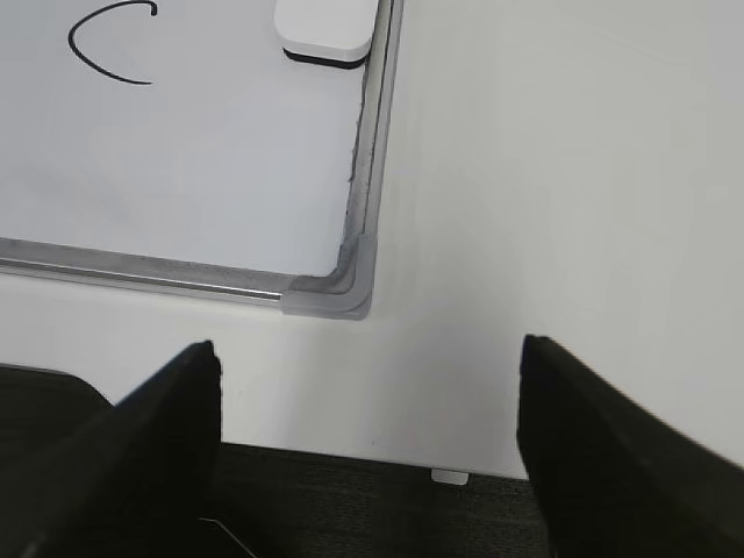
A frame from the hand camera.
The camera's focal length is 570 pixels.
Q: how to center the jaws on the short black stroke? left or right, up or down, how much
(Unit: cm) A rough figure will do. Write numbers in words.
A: eighteen centimetres left, four centimetres up
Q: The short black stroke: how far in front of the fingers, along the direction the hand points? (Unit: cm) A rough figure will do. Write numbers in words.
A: twenty-nine centimetres
